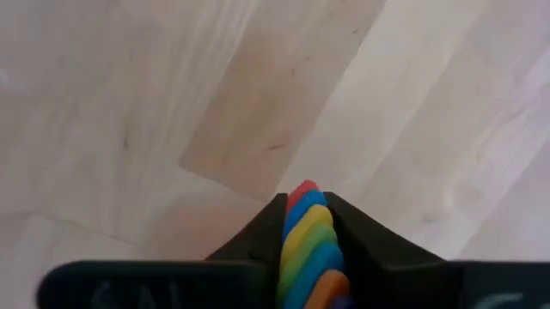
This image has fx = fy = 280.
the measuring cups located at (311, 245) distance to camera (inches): 3.0
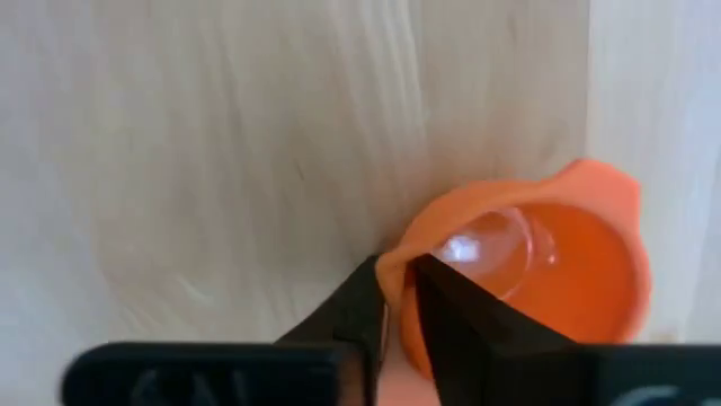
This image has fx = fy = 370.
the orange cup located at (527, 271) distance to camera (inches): 4.3
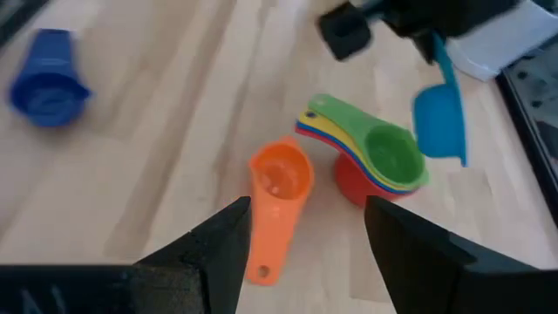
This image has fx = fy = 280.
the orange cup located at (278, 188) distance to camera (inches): 11.2
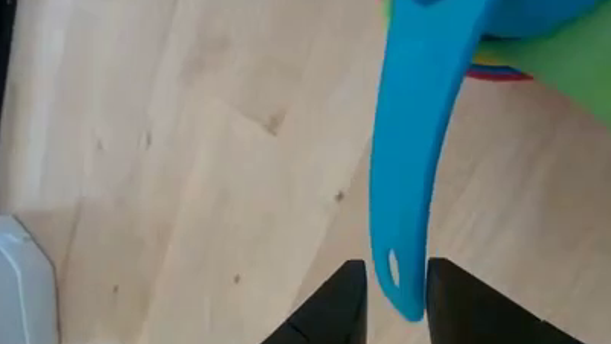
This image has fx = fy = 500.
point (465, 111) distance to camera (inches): 7.4
